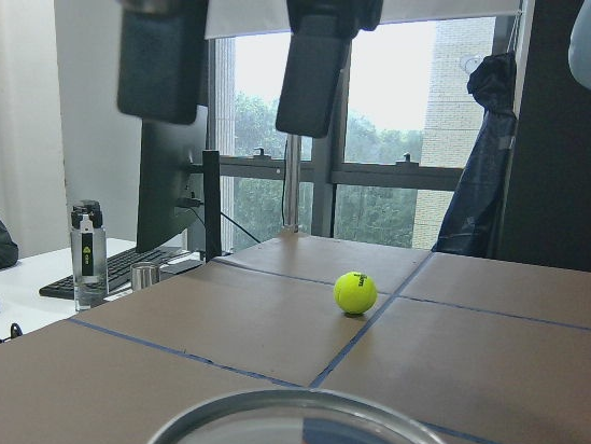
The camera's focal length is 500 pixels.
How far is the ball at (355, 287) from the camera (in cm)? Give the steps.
Real size: about 6.6 cm
Edge pixels: (355, 272), (355, 314)
Size in the image = 314 - 272 = 42 px
Distance = focal length * real size / size in the image = 500 * 6.6 / 42 = 78.6 cm
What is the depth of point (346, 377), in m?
0.598
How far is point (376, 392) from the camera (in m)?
0.562
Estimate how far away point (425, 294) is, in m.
0.915
